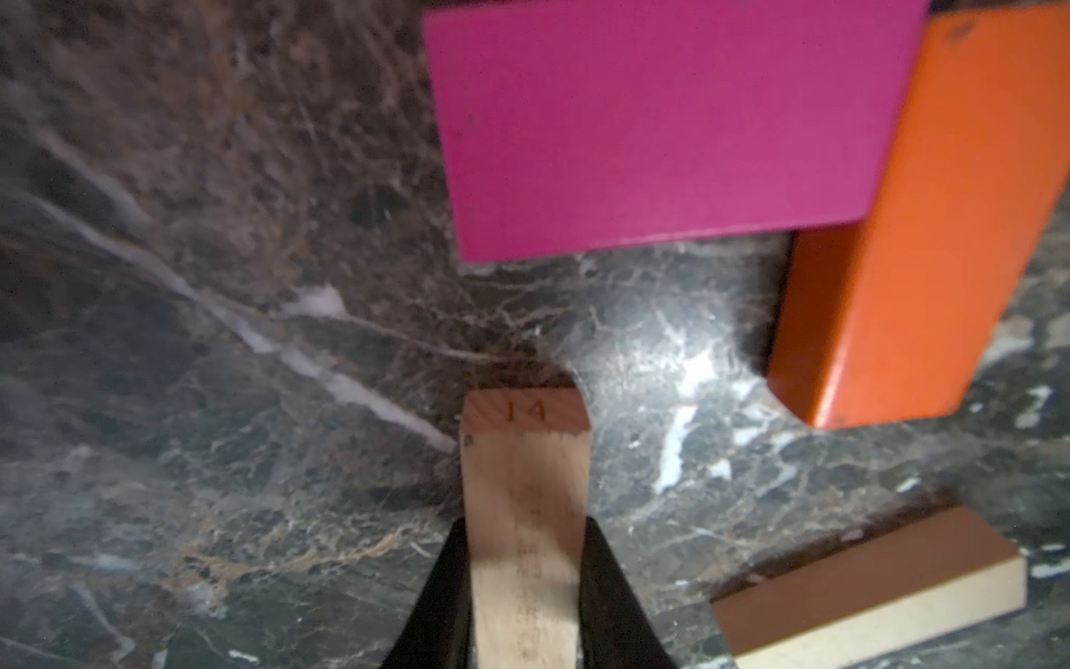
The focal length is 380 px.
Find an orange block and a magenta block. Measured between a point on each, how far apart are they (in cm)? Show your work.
Orange block: pixel (900, 284), depth ≈ 5.9 cm
Magenta block: pixel (637, 121), depth ≈ 4.8 cm
Gap across the image ≈ 4.9 cm
Depth gap = 5.9 − 4.8 = 1.1 cm
Straight-line distance = √(gap across the image² + depth gap²) = √(4.9² + 1.1²) = 5.0 cm
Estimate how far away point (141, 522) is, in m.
0.095
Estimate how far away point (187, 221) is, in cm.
6.5
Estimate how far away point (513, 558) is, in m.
0.080
